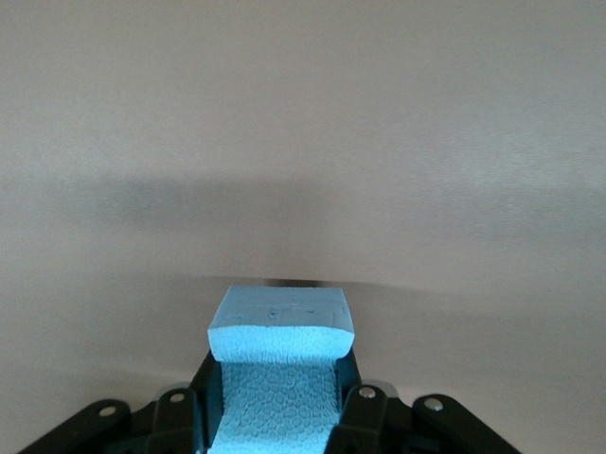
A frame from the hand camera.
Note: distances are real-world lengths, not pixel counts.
Q1. Distance from point (x=267, y=93) to point (x=568, y=274)?
A1. 20.2 cm

Q2. I want to know how far point (x=548, y=88) is from the camera.
A2. 19.8 cm

Q3. Can you tell how far point (x=445, y=282) is from the camera?
A3. 21.4 cm

Q4. From where this photo was taken, how far away is point (x=451, y=295)?
A4. 21.5 cm

Q5. What's the distance from my viewpoint to point (x=51, y=291)?
A5. 23.6 cm

Q6. In the actual world, point (x=445, y=282) is how far from point (x=451, y=295)?
A6. 0.9 cm

